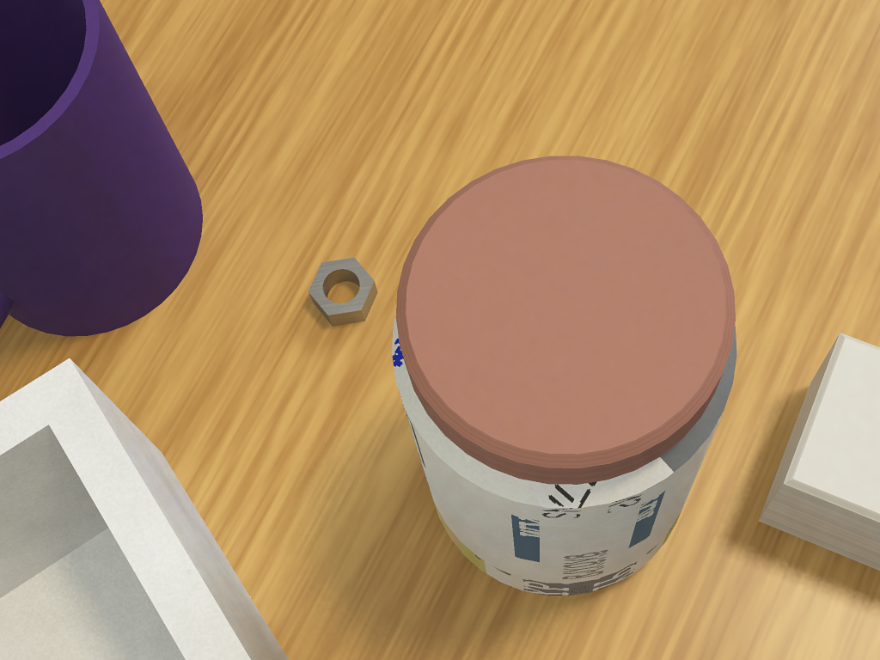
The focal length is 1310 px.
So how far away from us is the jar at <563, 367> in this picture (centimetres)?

23.2 cm

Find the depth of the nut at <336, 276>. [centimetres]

36.6 cm

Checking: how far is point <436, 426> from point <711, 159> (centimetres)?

16.6 cm

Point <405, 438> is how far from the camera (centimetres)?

35.3 cm

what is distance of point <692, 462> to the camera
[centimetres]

25.3 cm

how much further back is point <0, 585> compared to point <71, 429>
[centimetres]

5.5 cm

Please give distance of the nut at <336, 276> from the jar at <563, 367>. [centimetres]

14.6 cm

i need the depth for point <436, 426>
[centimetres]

24.7 cm

